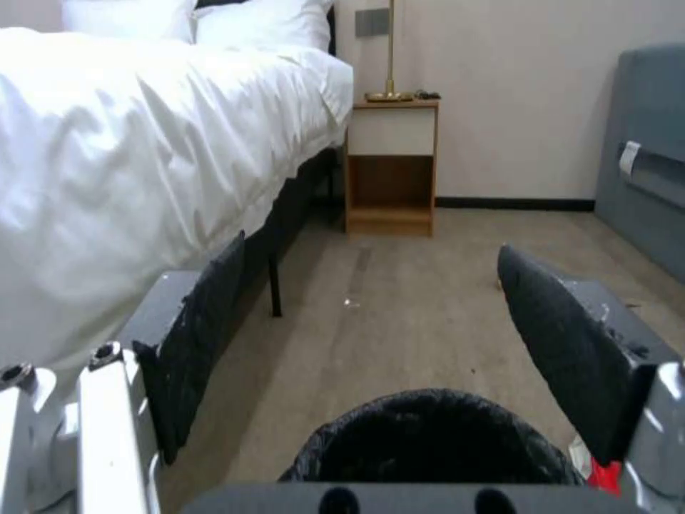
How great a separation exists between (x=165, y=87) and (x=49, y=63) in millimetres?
132

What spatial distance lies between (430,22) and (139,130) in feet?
5.493

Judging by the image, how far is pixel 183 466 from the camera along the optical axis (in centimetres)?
68.0

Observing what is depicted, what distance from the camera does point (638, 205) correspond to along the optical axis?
1.398 meters

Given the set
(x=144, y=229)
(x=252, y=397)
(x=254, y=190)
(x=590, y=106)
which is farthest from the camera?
(x=590, y=106)

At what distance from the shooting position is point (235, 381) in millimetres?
875

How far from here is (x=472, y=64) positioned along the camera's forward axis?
172.7 cm

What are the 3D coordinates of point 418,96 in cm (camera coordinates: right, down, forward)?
(39.0, -61.0, 177.1)

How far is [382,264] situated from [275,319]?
0.476 meters

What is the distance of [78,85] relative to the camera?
0.328 metres

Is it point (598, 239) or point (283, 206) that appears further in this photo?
point (598, 239)

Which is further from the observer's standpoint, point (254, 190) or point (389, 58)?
point (389, 58)

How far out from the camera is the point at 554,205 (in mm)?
1805

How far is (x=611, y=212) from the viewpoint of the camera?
1605mm

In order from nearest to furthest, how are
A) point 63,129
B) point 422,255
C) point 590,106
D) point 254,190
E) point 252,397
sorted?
point 63,129
point 254,190
point 252,397
point 422,255
point 590,106

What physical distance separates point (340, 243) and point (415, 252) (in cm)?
33.5

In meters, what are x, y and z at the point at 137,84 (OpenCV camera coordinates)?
(-0.230, -0.146, 0.391)

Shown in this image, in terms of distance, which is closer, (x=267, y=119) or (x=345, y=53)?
(x=267, y=119)

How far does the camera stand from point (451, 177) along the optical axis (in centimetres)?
186.9

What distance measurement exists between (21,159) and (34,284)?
75mm

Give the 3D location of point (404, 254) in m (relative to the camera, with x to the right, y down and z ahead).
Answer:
(0.257, -0.009, 1.441)

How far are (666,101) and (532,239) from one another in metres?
0.697

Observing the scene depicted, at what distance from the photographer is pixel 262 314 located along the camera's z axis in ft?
3.694
